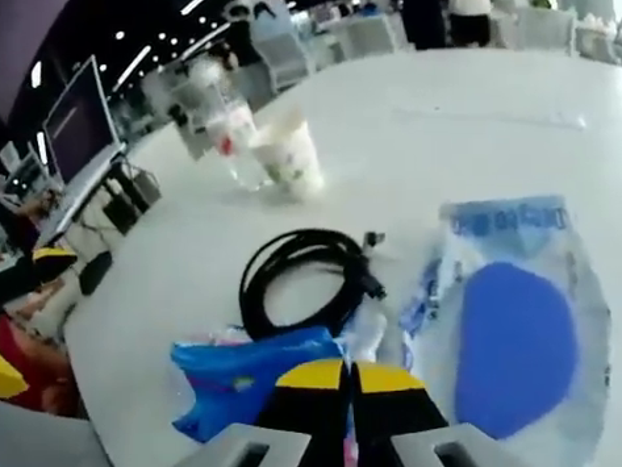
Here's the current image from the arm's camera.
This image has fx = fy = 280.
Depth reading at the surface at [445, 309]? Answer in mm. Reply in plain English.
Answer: Depth: 152mm.
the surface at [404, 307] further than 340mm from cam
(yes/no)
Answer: No
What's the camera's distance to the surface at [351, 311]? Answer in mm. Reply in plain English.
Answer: Roughly 175mm.
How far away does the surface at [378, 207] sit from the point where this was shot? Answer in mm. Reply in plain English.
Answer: About 252mm from the camera.
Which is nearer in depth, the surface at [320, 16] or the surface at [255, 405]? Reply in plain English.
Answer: The nearer one is the surface at [255, 405].
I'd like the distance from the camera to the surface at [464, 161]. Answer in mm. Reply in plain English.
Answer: The surface at [464, 161] sits about 254mm away.
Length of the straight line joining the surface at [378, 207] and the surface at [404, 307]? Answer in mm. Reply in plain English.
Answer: I get 109mm.
